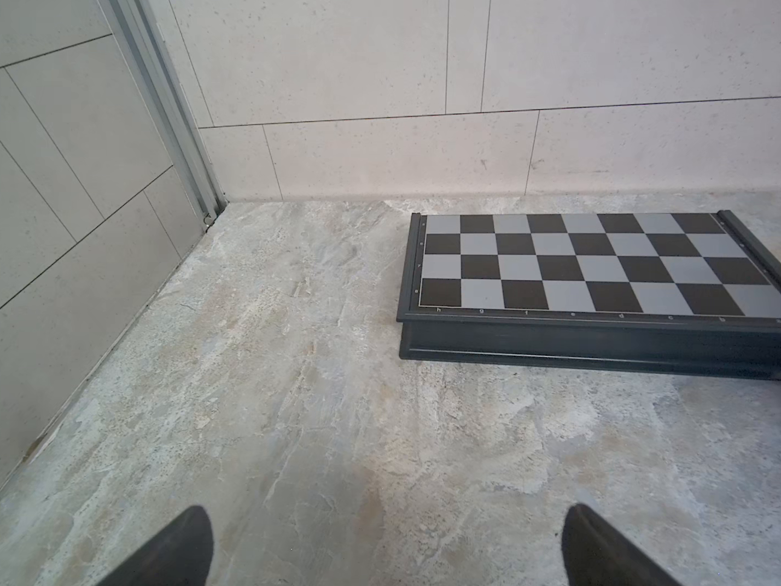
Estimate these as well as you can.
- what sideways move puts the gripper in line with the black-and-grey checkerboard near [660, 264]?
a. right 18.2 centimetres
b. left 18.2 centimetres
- a. right 18.2 centimetres
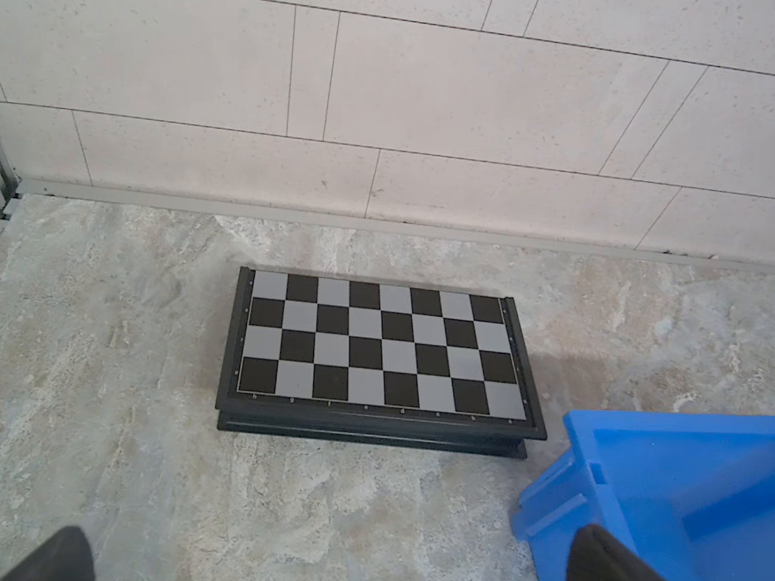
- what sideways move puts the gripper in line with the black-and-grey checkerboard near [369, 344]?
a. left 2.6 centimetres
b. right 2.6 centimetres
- b. right 2.6 centimetres
